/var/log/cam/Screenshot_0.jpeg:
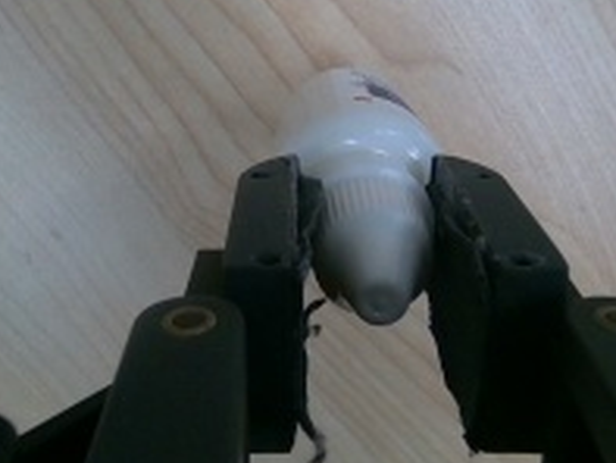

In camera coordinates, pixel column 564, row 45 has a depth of 16.5 cm.
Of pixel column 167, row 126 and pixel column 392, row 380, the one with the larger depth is pixel column 392, row 380.
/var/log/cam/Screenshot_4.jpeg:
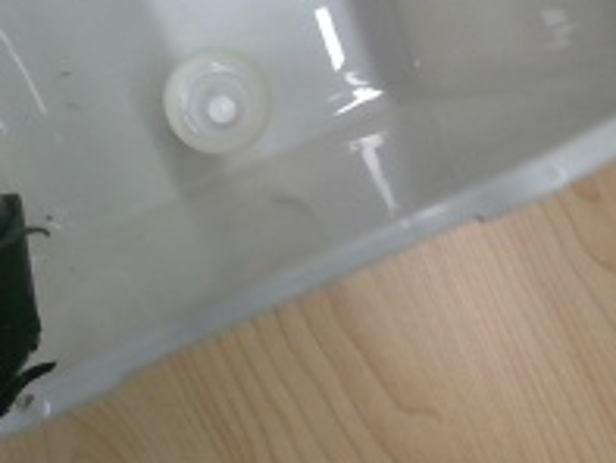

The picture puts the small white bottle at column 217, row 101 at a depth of 23.9 cm.
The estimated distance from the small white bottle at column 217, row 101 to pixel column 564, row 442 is 19.9 cm.
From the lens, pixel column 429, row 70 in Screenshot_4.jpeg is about 24.4 cm away.
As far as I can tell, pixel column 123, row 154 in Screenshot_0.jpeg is 17.4 cm from the camera.
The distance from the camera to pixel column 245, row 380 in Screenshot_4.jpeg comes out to 26.4 cm.
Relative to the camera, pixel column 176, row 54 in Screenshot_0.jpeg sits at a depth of 16.4 cm.
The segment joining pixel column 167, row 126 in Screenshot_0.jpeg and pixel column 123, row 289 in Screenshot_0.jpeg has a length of 4.8 cm.
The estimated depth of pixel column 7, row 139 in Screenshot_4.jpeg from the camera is 23.5 cm.
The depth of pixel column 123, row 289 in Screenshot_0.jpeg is 18.8 cm.
